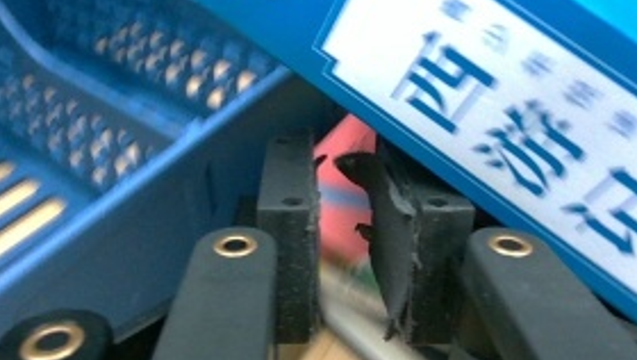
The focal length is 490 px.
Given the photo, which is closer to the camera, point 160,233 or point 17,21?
point 160,233

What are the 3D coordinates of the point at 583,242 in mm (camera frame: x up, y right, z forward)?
(-12, 50, 93)

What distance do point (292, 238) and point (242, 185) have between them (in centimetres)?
10.9

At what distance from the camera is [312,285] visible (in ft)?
0.283

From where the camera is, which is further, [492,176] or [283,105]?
[283,105]

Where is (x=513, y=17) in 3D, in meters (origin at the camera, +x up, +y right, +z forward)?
(0.027, 0.032, 0.081)

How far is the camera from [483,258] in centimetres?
7.3

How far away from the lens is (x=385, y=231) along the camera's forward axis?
0.322 feet

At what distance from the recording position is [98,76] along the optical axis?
1.113 ft

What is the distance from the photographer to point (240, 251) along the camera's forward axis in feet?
0.246

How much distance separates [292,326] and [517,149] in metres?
0.052

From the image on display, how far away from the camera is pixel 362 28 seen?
0.095 m

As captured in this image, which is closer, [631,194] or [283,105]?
[631,194]

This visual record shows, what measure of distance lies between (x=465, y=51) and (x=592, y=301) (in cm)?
4.6

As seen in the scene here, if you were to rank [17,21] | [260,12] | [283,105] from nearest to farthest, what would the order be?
[260,12]
[283,105]
[17,21]

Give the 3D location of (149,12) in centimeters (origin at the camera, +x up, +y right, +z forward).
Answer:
(9.4, -9.6, 27.6)

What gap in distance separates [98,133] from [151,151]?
0.119 ft

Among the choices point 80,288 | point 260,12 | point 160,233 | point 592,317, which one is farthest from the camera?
point 160,233

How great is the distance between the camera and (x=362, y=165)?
0.112 meters

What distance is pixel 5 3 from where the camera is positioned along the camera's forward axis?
1.056 ft

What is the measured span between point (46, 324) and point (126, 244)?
0.089 metres

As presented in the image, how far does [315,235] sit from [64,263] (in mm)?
82

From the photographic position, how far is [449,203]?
0.282ft
